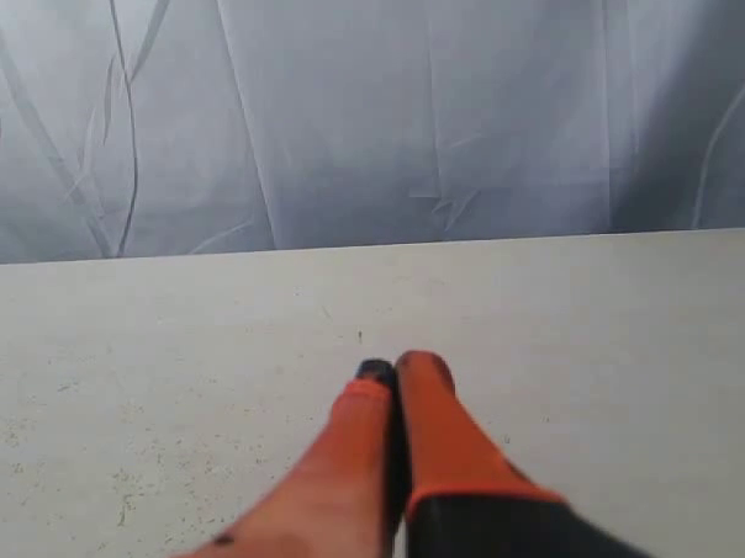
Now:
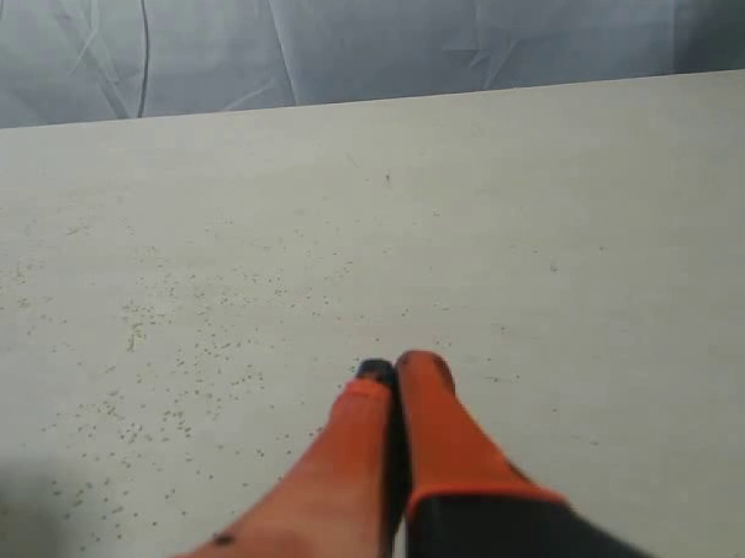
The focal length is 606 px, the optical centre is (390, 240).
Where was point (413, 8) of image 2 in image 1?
[383, 162]
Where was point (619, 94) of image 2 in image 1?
[565, 252]
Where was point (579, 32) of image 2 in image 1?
[529, 187]
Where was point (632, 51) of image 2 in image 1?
[575, 203]
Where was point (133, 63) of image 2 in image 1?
[121, 200]
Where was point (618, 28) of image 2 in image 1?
[563, 185]
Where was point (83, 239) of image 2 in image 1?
[73, 397]
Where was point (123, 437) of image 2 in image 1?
out of view
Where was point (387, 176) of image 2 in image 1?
[361, 333]
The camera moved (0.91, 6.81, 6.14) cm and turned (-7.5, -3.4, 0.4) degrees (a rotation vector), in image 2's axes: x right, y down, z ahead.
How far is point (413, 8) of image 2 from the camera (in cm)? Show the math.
Same point in image 1: (383, 162)
Lens distortion: small
With the camera's turn undone = (383, 162) rotated by (7.5, 3.4, -0.4) degrees = (418, 79)
Parallax in y = 79 - 8 = 71 px
Pixels from centre = 79 - 240 = -161 px
Depth = (focal length × move down - pixels from centre × move ahead) / parallax = (606 × 6.81 - (-161) × 6.14) / 71 = (4126.86 - (-988.54)) / 71 = 5115.4 / 71 = 72.0 cm
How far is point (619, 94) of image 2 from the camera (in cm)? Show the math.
Same point in image 1: (565, 252)
Lens distortion: small
With the camera's turn undone = (565, 252) rotated by (7.5, 3.4, -0.4) degrees = (606, 170)
Parallax in y = 170 - 94 = 76 px
Pixels from centre = 170 - 240 = -70 px
Depth = (focal length × move down - pixels from centre × move ahead) / parallax = (606 × 6.81 - (-70) × 6.14) / 76 = (4126.86 - (-429.8)) / 76 = 4556.66 / 76 = 60.0 cm
